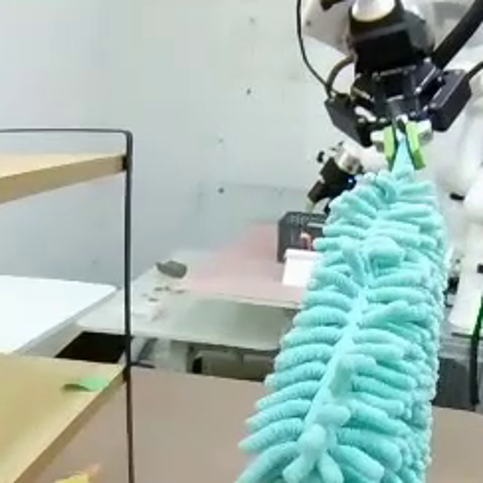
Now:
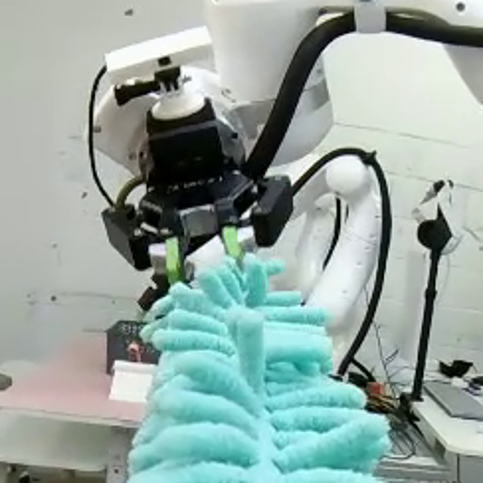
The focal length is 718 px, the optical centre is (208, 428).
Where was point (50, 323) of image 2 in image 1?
[219, 215]
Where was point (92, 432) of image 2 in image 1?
[265, 314]
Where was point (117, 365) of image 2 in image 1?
[289, 253]
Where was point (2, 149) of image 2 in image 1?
[167, 51]
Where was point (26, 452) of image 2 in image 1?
[205, 332]
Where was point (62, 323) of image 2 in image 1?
[230, 214]
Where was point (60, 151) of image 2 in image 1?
[223, 51]
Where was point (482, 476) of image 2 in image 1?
out of view
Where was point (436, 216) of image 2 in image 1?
out of view
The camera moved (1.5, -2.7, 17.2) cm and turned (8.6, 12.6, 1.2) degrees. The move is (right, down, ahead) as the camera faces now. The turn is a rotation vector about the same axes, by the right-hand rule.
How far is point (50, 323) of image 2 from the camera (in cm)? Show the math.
Same point in image 1: (219, 215)
Lens distortion: too large to triangulate
Estimated depth ~ 330.7 cm
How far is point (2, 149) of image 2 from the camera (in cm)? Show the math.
Same point in image 1: (167, 51)
Lens distortion: too large to triangulate
Estimated depth ~ 308.8 cm
